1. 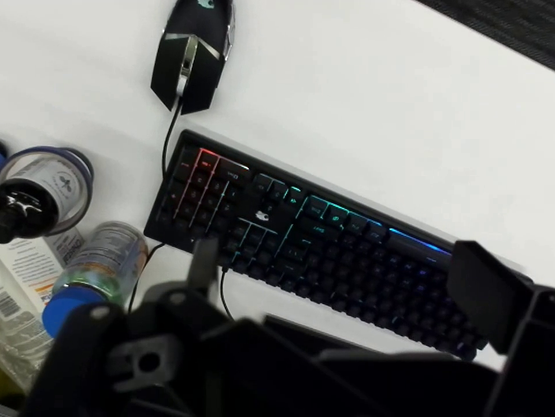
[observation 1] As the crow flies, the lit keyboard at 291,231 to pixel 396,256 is 126 mm.
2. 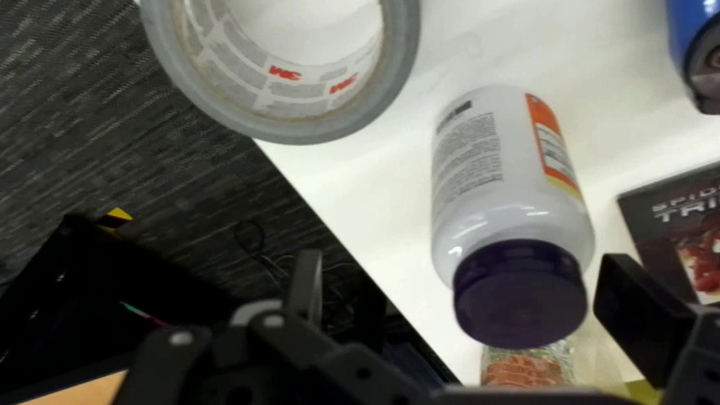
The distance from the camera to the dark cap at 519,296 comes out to 172 mm.
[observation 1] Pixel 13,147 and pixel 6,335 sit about 219 mm from each other.
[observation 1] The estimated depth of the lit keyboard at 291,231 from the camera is 481 mm.
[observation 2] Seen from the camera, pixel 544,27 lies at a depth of 223 mm.
